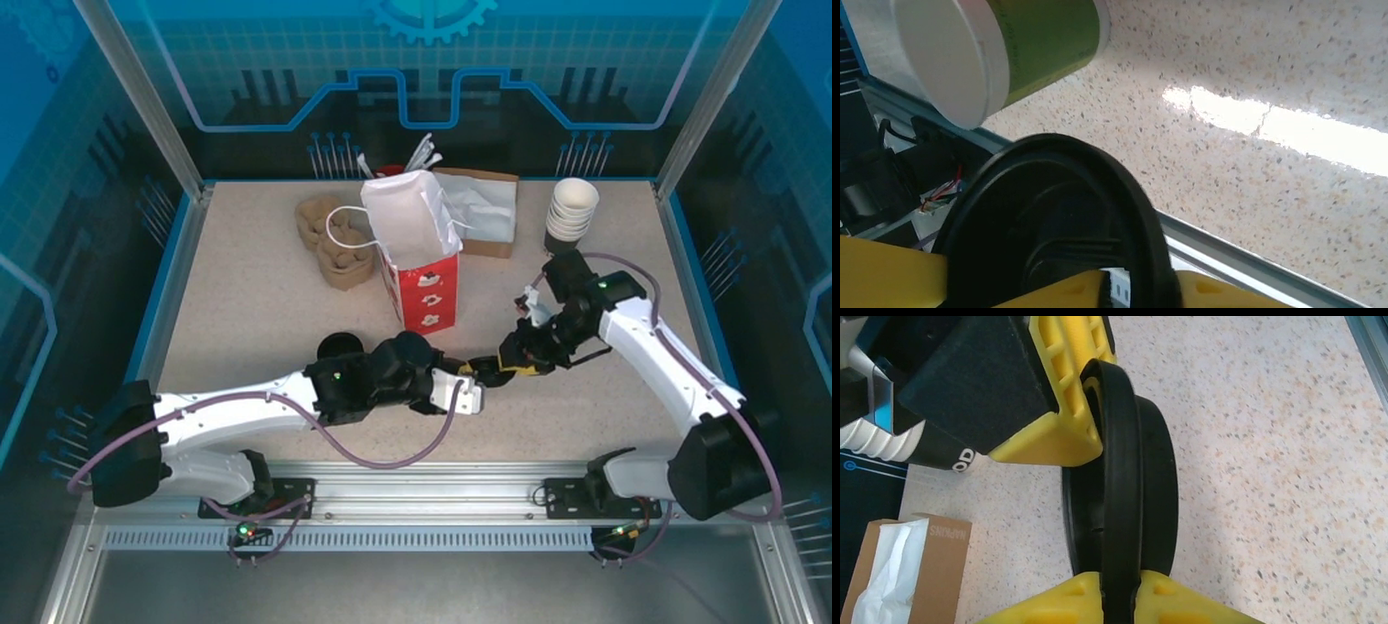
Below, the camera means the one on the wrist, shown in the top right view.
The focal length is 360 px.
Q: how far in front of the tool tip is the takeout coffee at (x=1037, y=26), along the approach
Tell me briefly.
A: Around 13.7 centimetres to go.
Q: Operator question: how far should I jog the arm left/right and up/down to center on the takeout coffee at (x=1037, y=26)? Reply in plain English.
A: 5.5 centimetres to the left and 4.8 centimetres up, then it's aligned.
